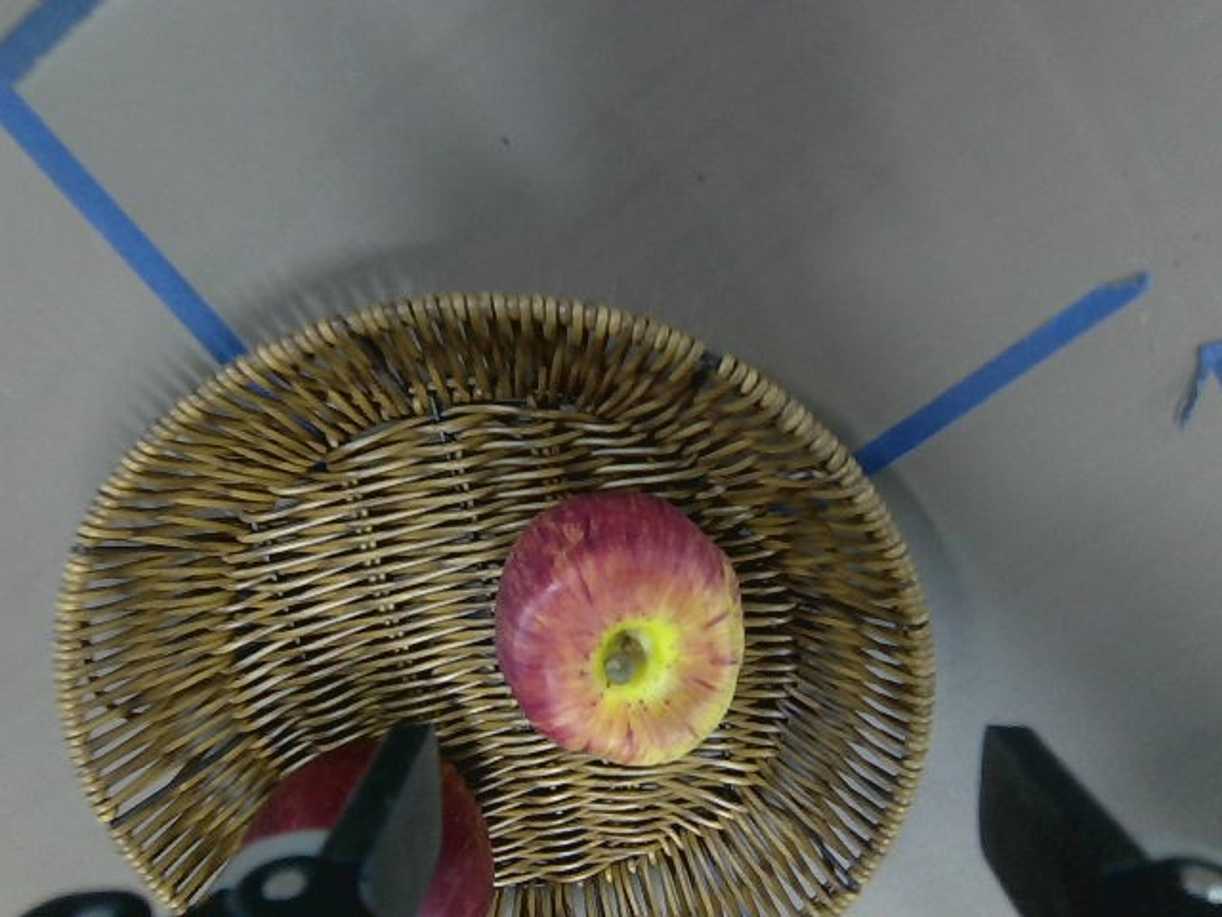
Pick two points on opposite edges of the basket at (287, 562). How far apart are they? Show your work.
Actual span ≈ 23.0 cm
Opposite edges: (62, 596), (925, 614)
Span in the image = √((925 - 62)² + (614 - 596)²) = 863 px
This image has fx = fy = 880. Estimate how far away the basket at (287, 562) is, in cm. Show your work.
Distance from the camera = focal length × actual span / span in the image = 880 × 23.0 / 863 = 23.5 cm
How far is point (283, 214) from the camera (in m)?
0.23
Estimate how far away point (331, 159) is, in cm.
23.1
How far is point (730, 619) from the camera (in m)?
0.21
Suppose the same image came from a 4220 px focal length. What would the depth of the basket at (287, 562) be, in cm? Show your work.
Distance from the camera = focal length × actual span / span in the image = 4220 × 23.0 / 863 = 112.5 cm
